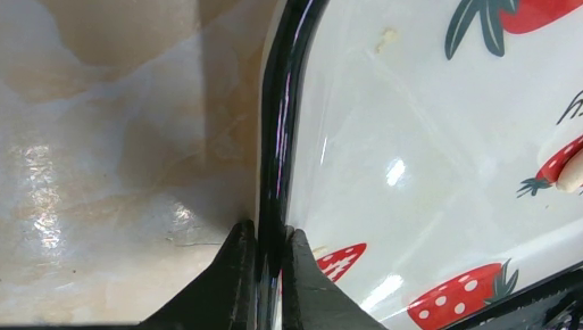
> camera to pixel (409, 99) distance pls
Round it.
about 0.14 m
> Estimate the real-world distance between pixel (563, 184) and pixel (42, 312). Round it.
about 0.22 m
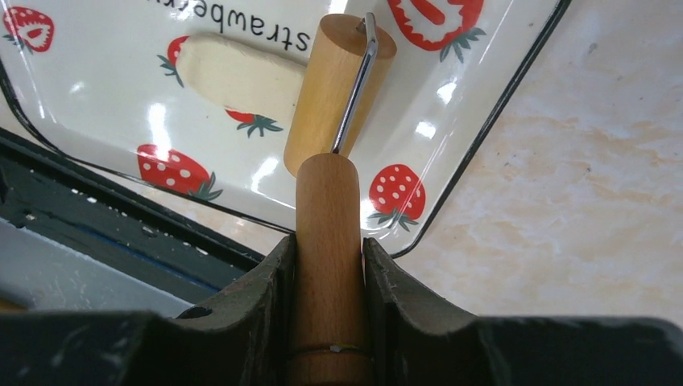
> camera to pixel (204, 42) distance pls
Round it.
about 0.22 m
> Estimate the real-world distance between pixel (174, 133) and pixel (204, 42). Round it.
about 0.09 m
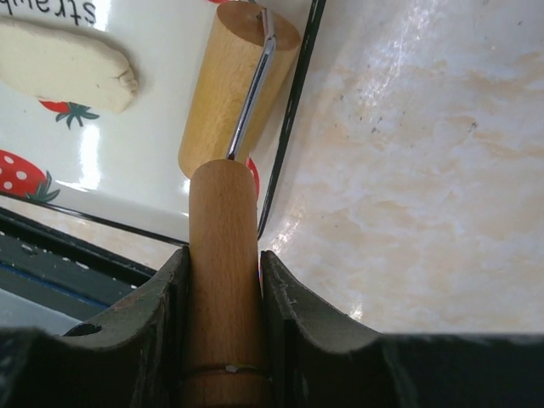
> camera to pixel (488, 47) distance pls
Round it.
about 0.19 m
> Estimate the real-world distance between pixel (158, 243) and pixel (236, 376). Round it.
about 0.25 m
